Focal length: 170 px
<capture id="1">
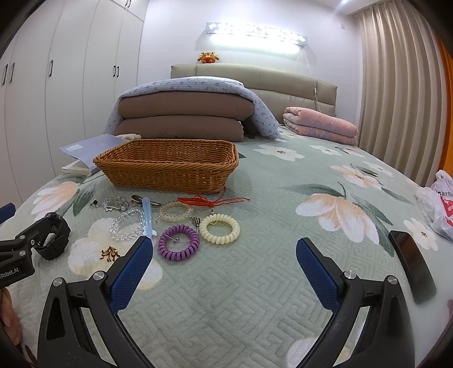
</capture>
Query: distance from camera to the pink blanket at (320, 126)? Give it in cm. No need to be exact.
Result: around 116 cm
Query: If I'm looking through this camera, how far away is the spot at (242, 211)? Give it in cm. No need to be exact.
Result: around 27 cm
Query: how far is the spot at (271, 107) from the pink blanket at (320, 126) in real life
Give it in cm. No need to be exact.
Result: around 62 cm
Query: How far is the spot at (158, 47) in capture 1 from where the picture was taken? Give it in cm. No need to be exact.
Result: around 148 cm
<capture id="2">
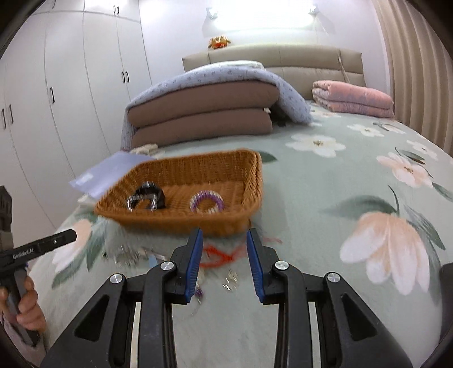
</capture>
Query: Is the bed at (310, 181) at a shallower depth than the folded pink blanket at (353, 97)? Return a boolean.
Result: true
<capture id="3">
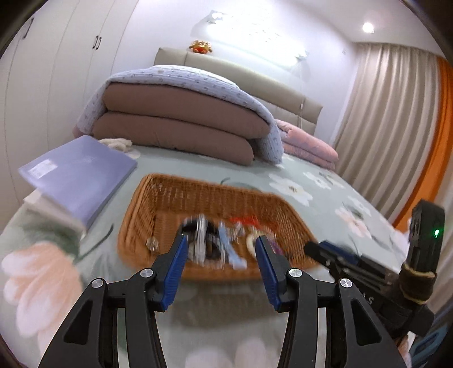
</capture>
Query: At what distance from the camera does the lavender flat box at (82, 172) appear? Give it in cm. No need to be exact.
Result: around 25 cm
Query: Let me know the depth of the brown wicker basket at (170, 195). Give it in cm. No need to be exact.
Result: around 30 cm
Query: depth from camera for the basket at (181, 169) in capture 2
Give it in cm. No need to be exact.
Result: around 36 cm
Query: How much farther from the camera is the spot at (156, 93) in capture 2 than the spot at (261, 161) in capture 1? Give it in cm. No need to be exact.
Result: 8 cm
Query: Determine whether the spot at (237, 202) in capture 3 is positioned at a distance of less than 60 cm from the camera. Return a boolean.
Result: true
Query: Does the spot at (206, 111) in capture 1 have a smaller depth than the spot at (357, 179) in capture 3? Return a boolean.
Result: true
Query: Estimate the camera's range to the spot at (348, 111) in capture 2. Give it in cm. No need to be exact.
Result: around 89 cm
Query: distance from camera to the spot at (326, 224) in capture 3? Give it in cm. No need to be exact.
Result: around 47 cm
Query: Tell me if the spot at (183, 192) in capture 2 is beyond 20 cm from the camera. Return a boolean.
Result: true
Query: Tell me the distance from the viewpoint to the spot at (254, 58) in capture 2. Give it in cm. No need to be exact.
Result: around 127 cm
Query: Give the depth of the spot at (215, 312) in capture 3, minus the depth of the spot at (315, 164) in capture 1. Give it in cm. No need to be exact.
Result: -36 cm
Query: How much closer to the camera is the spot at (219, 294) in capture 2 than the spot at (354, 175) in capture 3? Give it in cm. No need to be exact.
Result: 145 cm
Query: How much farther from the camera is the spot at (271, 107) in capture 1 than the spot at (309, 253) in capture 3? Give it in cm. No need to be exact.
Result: 144 cm
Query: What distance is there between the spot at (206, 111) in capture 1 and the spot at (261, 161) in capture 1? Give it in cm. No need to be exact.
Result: around 37 cm
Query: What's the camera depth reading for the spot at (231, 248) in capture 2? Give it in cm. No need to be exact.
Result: around 22 cm
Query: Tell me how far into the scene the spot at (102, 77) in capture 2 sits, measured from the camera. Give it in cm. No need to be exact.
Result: around 99 cm
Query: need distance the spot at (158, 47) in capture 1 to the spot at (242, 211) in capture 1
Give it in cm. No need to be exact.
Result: around 229 cm
